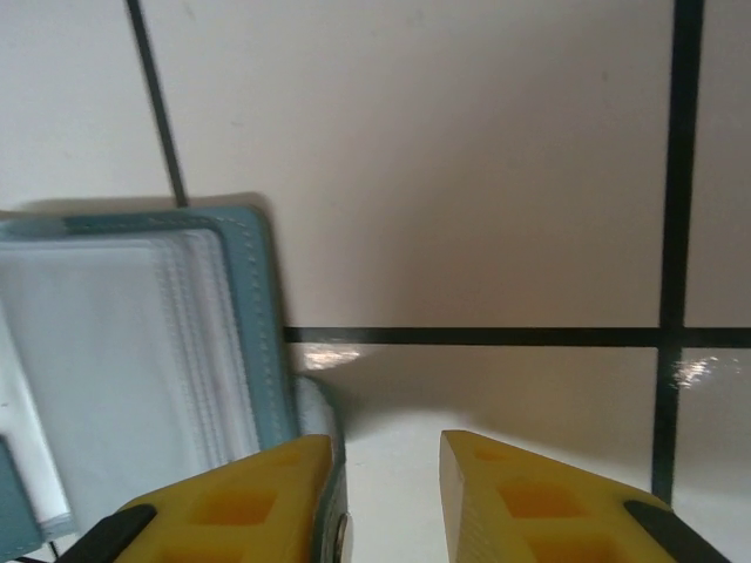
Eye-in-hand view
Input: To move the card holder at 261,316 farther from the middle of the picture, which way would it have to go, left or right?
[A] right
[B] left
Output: B
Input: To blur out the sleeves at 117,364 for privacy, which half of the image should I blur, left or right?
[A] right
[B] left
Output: B
